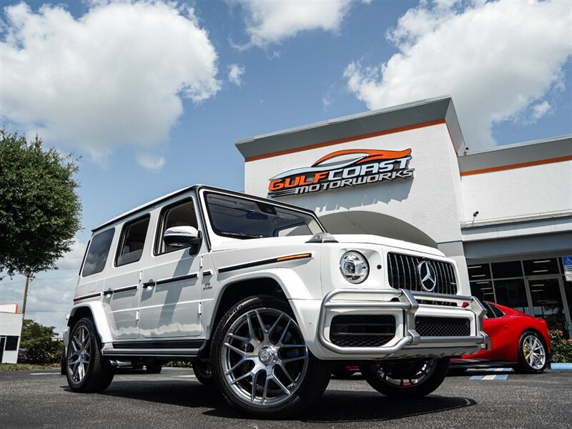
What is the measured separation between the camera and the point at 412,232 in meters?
17.0

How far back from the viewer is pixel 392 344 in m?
3.21

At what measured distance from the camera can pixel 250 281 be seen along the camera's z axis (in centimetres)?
390

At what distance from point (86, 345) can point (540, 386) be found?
535 centimetres

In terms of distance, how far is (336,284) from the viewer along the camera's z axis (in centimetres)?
333

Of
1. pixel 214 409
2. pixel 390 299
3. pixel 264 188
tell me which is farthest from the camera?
pixel 264 188

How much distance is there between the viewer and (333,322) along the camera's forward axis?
10.6ft

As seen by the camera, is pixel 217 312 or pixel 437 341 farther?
pixel 217 312

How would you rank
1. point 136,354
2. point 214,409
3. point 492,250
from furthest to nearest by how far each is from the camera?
1. point 492,250
2. point 136,354
3. point 214,409

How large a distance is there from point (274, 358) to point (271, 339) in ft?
0.47

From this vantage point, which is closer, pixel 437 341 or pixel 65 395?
pixel 437 341

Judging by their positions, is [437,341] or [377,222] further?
[377,222]

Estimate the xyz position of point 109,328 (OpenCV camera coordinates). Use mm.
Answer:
(-1994, 1290, 5504)

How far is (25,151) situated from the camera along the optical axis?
57.8ft

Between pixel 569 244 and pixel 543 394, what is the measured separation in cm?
1168

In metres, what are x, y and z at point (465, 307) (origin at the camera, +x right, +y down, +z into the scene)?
(1.44, 0.74, 3.91)

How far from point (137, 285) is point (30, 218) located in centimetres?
1373

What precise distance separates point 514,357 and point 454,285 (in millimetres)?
4918

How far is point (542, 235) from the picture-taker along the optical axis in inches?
593

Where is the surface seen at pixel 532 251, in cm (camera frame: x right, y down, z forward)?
(766, 115, 1513)

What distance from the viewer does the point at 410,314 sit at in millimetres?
3295

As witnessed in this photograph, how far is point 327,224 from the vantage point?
61.9 ft

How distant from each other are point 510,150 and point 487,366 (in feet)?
38.0
